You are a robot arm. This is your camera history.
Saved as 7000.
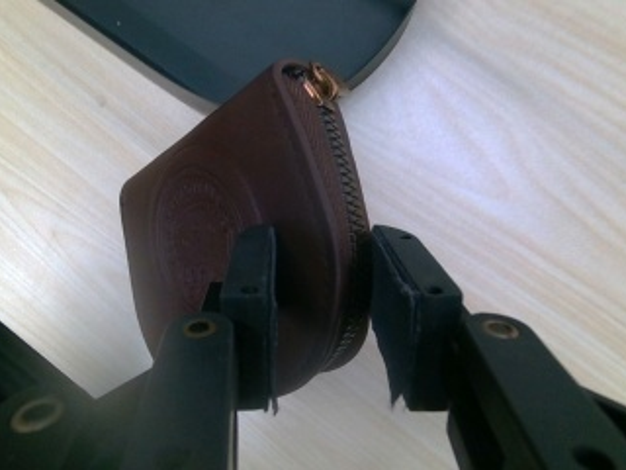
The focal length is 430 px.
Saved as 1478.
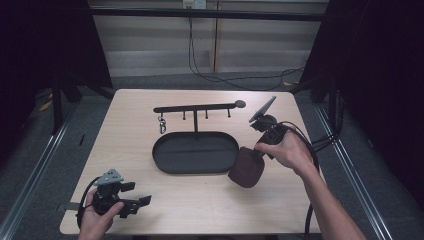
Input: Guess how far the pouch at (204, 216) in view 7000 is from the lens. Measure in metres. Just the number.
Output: 0.127
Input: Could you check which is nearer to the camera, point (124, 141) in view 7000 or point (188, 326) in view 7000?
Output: point (188, 326) in view 7000
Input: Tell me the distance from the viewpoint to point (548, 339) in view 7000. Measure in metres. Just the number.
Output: 0.229
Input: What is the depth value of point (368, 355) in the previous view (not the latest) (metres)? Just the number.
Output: 0.237
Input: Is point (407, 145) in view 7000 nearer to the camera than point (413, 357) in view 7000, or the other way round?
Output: point (413, 357) in view 7000
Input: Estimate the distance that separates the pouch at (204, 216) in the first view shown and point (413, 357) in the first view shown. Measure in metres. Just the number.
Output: 0.076
